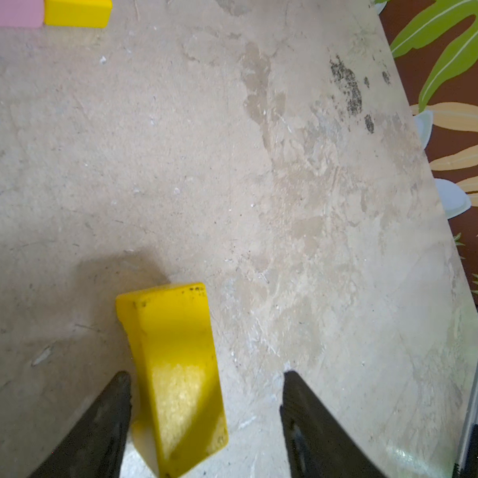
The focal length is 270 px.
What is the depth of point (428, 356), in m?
0.275
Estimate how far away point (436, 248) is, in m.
0.333
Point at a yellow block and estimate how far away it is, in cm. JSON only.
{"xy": [181, 424], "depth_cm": 9.2}
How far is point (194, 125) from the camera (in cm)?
15.2
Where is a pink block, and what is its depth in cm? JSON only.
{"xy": [8, 17], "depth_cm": 10.3}
